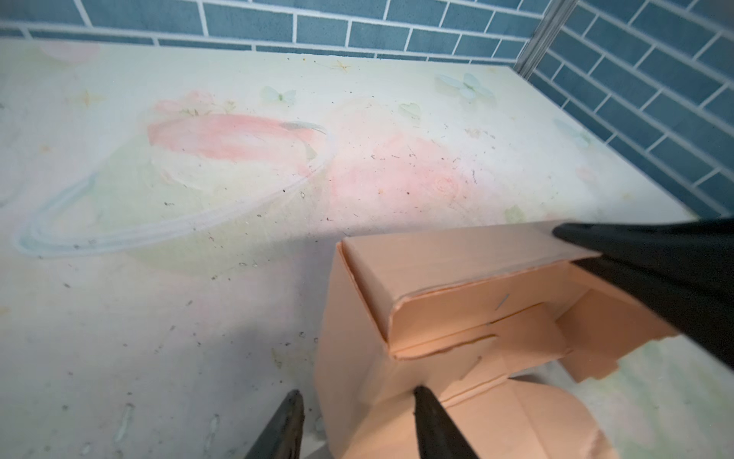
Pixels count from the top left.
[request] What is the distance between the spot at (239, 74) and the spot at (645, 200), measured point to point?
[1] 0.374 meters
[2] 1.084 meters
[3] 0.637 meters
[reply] [3]
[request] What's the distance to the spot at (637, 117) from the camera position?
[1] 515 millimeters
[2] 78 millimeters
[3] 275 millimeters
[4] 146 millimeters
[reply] [1]
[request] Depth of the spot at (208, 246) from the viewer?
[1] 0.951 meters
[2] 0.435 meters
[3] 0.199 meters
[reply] [3]
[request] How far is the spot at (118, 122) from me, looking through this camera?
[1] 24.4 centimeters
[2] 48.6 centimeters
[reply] [1]
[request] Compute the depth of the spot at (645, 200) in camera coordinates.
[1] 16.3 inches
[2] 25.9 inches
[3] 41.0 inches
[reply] [1]
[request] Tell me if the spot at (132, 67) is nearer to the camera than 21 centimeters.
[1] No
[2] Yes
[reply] [1]
